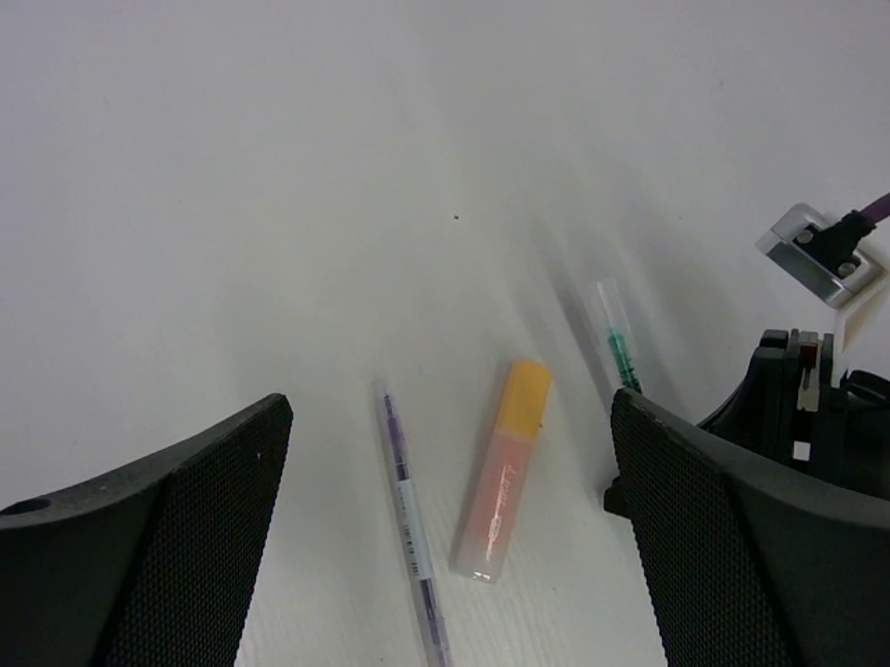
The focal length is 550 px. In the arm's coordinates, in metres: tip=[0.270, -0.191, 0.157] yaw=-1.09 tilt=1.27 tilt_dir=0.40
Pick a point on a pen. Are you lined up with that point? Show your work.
Pen: at (412, 531)
Where the gripper would land, going straight down: (379, 474)
Error right in the picture ~ 0.018 m
Error up in the picture ~ -0.028 m
Picture right, in the arm's axes = (cos(yaw), sin(yaw)) = (cos(-1.09), sin(-1.09)) = (0.462, -0.887)
Picture up, in the arm's axes = (-sin(yaw), cos(yaw)) = (0.887, 0.462)
Move = error right * picture right + error up * picture up = 0.018 * (0.462, -0.887) + (-0.028) * (0.887, 0.462) = (-0.017, -0.029) m
Target = tip + move = (0.270, -0.191) + (-0.017, -0.029) = (0.253, -0.220) m
Distance to move = sqrt((-0.017)**2 + (-0.029)**2) = 0.034 m
Lined up (within 0.02 m)? 0.034 >= 0.02, so no
